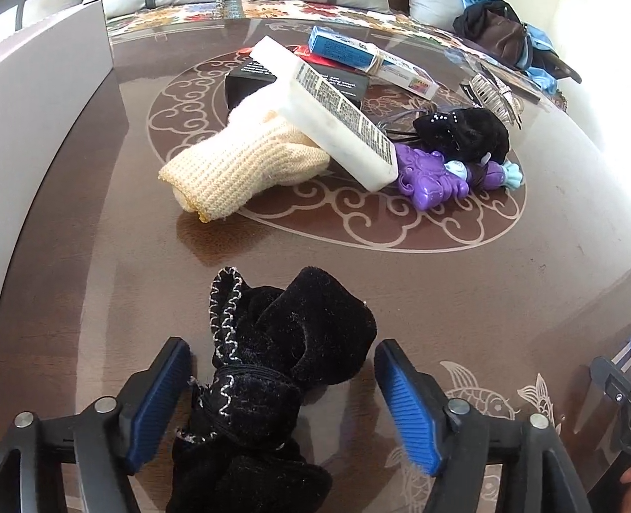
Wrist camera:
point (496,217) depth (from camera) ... 20 centimeters
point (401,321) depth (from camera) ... 14 centimeters
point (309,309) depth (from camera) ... 10 centimeters
